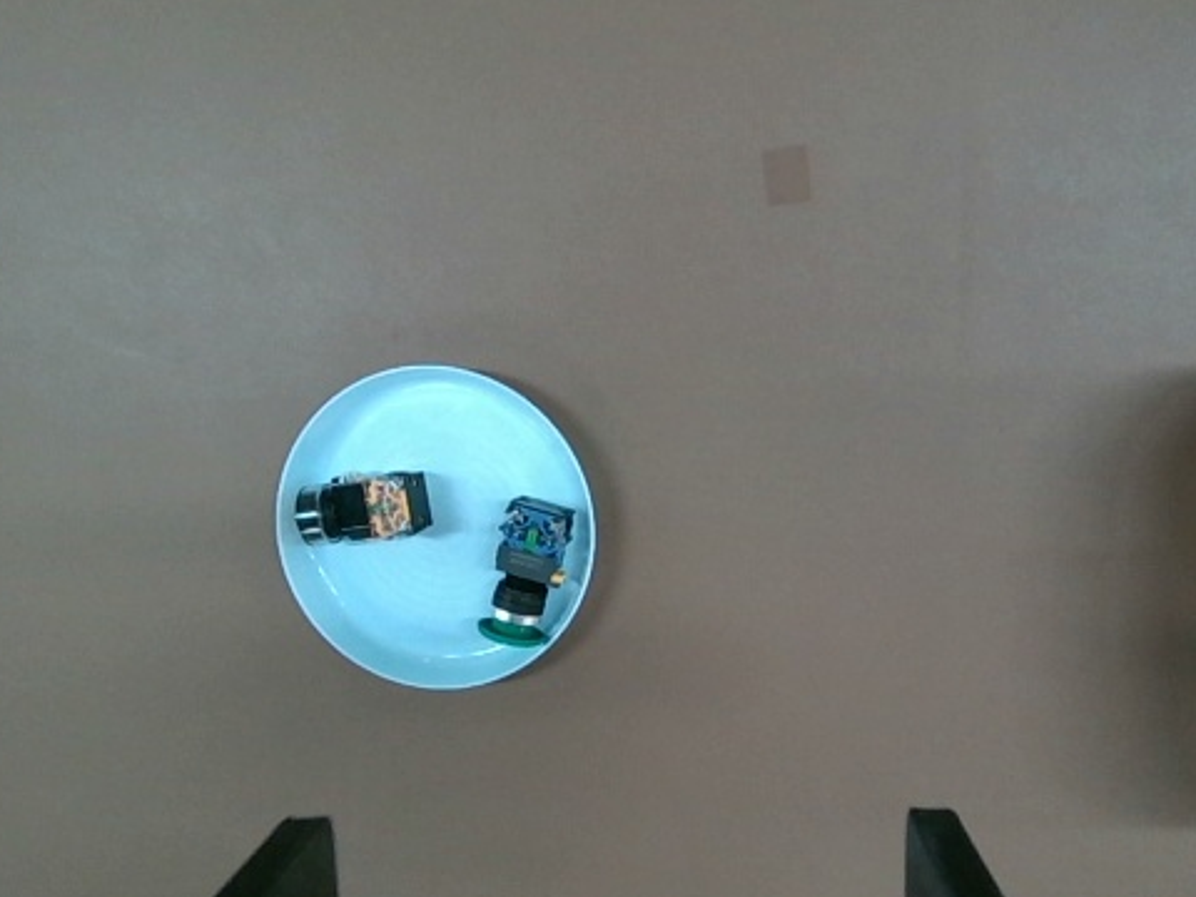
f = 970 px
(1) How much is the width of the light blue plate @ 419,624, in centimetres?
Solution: roughly 18.4 cm
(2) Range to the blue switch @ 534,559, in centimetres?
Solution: The camera is 52.9 cm from the blue switch @ 534,559.
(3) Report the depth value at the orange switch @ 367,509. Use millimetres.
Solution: About 530 mm.
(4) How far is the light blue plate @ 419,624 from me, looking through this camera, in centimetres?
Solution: About 56.5 cm from the camera.
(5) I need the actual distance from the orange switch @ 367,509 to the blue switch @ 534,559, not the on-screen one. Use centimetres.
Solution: Just about 9.6 cm.
